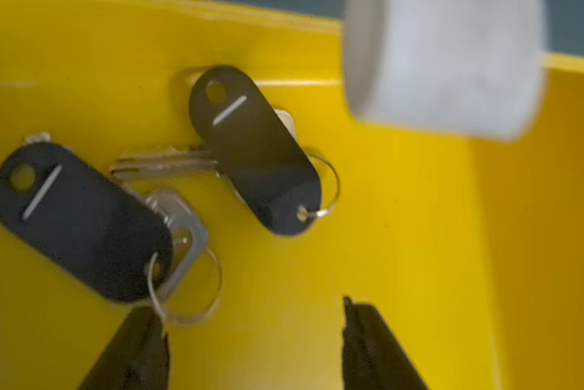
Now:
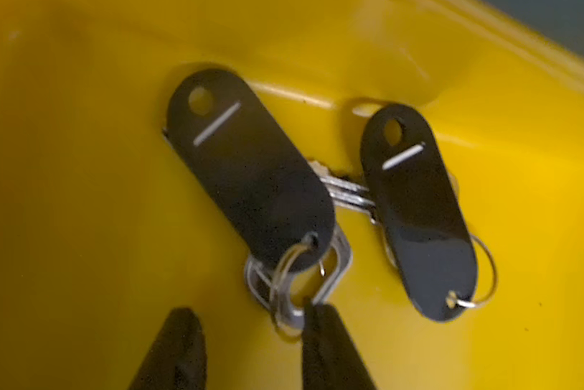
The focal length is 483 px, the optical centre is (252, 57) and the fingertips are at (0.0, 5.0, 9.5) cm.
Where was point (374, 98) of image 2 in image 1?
[197, 66]
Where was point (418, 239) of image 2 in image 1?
[261, 176]
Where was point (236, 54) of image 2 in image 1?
[64, 66]
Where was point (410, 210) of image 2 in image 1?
[248, 155]
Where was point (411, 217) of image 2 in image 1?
[251, 161]
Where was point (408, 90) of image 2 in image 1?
[226, 50]
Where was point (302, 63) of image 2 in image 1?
[127, 57]
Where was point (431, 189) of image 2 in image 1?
[262, 131]
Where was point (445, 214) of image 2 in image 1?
[281, 148]
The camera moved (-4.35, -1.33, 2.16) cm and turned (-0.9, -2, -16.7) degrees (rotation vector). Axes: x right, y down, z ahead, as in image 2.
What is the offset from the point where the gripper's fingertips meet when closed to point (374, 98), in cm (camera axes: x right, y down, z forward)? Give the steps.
Same point in image 1: (197, 66)
Lens distortion: small
Without the rotation = (197, 66) rotated by (0.9, 2, 16.7) degrees = (215, 45)
Shift in x = 215 - 374 = -159 px
Pixels from centre = 215 - 252 = -37 px
Depth = (focal length * move right - pixels from centre * move ahead) / shift = (483 * (-4.35) - (-37) * 2.16) / (-159) = (-2101.05 - (-79.92)) / (-159) = -2021.13 / (-159) = 12.7 cm
Right of the camera = (x - centre x) * depth / focal length = (374 - 252) * 12.7 / 483 = 3.2 cm
Down from the camera = (y - centre y) * depth / focal length = (98 - 57) * 12.7 / 483 = 1.1 cm
From the fingertips = (right, down, depth) - fingertips = (3.2, 1.1, 12.7) - (0.0, 5.0, 9.5) = (3.2, -3.9, 3.2) cm
Between the fingers? no
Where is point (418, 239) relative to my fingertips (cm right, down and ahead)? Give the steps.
Same point in image 1: (261, 176)
Lens distortion: small
Without the rotation = (261, 176) rotated by (0.9, 2, 16.7) degrees = (244, 168)
Shift in x = 244 - 418 = -174 px
Pixels from centre = 244 - 252 = -8 px
Depth = (focal length * move right - pixels from centre * move ahead) / shift = (483 * (-4.35) - (-8) * 2.16) / (-174) = (-2101.05 - (-17.28)) / (-174) = -2083.77 / (-174) = 12.0 cm
Right of the camera ~ 4.1 cm
Down from the camera ~ 4.2 cm
From the fingertips = (right, down, depth) - fingertips = (4.1, 4.2, 12.0) - (0.0, 5.0, 9.5) = (4.1, -0.8, 2.5) cm
Between the fingers? no
